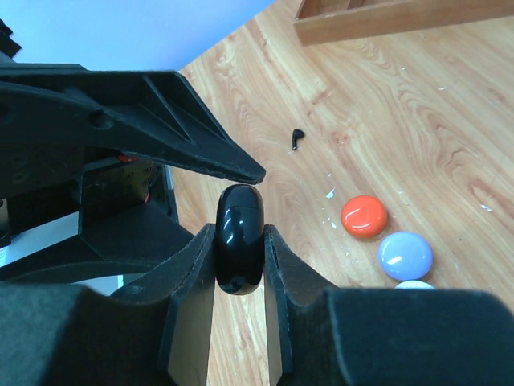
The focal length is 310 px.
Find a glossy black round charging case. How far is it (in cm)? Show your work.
Location: (239, 251)
Opposite edges: (237, 184), (239, 294)
Apparent size = √((239 − 237)² + (294 − 184)²) = 110 px
Real size ≈ 4.5 cm
Depth = focal length × real size ÷ apparent size = 310 × 4.5 ÷ 110 = 12.7 cm
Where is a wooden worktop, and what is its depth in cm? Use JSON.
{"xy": [418, 121], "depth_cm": 38.2}
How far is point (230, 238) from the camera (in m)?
0.12
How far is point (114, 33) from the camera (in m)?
0.65
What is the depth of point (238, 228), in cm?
12.0
